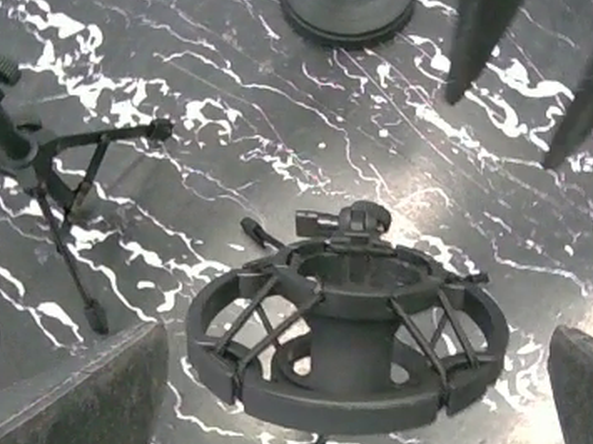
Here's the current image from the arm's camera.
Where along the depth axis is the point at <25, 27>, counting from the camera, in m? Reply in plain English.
The z-distance from the camera to the point at <25, 27> is 0.561 m.
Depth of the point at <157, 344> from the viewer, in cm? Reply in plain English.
The range from the camera to the point at <157, 344> is 14.6 cm.
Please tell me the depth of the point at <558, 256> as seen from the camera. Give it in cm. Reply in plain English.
Seen from the camera, the point at <558, 256> lies at a depth of 46.8 cm.
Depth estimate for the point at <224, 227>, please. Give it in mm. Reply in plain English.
In camera coordinates, the point at <224, 227> has a depth of 490 mm.
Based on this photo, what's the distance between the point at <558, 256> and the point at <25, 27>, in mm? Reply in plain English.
The straight-line distance between the point at <558, 256> and the point at <25, 27> is 459 mm.
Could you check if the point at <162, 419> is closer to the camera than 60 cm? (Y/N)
Y
